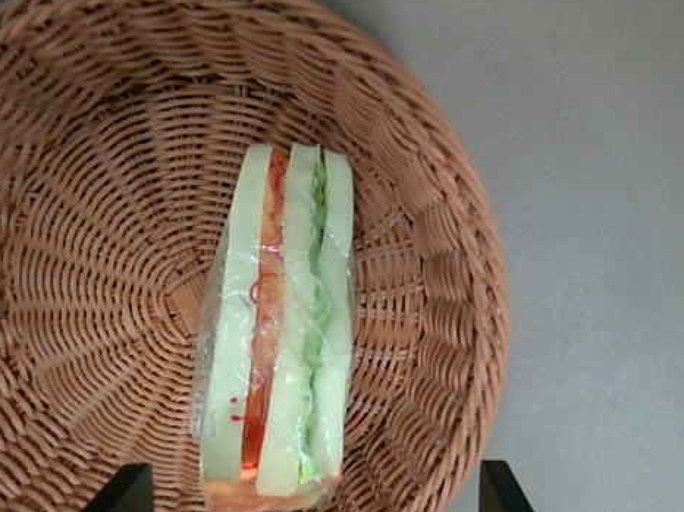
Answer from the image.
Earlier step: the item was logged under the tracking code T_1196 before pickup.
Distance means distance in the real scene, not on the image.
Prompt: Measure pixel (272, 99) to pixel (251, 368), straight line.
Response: 13.8 cm

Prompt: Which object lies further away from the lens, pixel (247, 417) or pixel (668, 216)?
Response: pixel (668, 216)

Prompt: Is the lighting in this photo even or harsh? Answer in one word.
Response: Even

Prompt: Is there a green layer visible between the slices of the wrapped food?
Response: Yes, there is.

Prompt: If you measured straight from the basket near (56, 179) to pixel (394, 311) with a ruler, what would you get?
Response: 17.9 cm

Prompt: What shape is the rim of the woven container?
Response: Round and curved

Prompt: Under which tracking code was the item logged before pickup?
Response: The item was logged under the tracking code T_1196.

